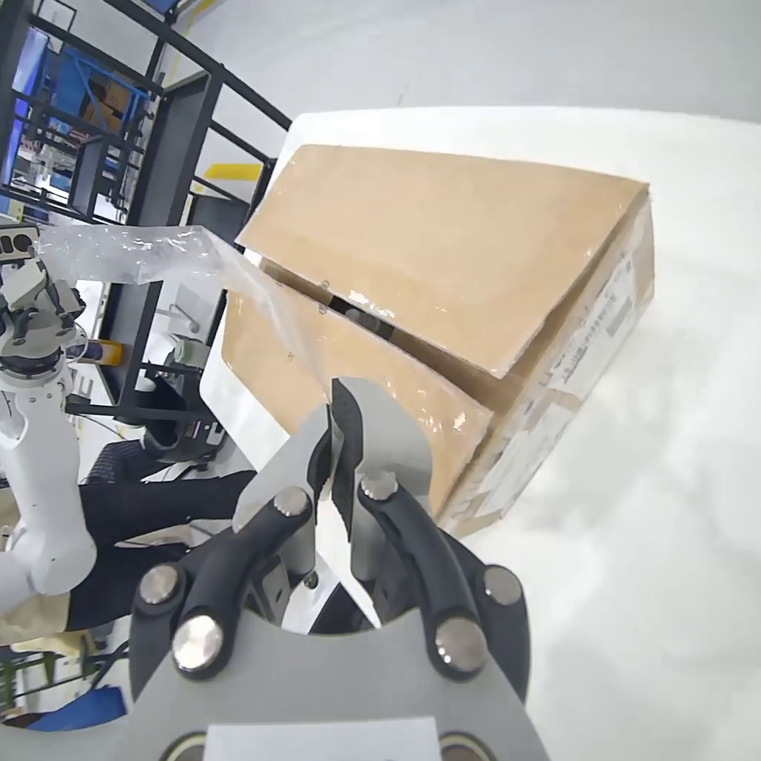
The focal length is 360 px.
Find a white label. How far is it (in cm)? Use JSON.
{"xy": [381, 745], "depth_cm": 4.6}
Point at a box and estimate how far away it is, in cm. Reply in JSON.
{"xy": [494, 286], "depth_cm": 18.9}
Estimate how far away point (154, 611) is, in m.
0.063
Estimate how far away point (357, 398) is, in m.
0.106
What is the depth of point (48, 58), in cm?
242.5
